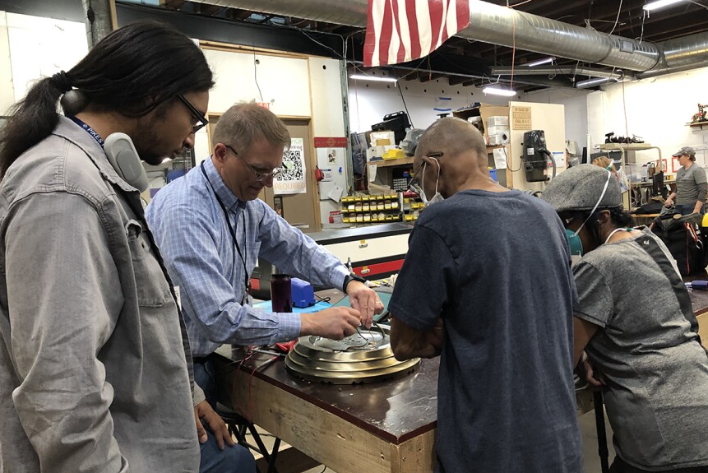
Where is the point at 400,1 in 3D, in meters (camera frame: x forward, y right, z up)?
(3.92, 0.34, 1.74)

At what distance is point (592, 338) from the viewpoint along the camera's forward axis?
66.9 inches

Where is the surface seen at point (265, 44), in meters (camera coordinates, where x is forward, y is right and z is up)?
(6.31, -1.06, 2.29)

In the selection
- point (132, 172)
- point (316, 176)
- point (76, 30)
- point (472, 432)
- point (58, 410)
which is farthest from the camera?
point (316, 176)

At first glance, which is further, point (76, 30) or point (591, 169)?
point (76, 30)

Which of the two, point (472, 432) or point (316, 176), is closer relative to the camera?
point (472, 432)

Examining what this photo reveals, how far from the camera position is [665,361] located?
1.57m

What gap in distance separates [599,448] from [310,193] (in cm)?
531

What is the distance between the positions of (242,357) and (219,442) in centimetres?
31

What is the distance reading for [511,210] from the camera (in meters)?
1.25

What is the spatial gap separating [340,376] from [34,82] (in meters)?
1.01

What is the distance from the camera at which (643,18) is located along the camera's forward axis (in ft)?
26.6

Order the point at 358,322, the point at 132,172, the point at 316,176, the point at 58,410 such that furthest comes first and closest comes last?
the point at 316,176 → the point at 358,322 → the point at 132,172 → the point at 58,410

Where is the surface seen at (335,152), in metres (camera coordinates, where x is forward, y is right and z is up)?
(7.03, -0.24, 1.11)

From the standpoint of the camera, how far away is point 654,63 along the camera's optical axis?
27.1ft

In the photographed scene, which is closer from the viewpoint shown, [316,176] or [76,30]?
[76,30]

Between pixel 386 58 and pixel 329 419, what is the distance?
320cm

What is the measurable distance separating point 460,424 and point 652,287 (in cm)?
80

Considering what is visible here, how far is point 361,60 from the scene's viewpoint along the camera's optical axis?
7742 millimetres

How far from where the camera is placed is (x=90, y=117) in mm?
1003

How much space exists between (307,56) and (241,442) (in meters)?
5.61

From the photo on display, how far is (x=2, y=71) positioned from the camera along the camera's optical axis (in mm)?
4583

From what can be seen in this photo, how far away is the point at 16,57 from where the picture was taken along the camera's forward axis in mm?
4638
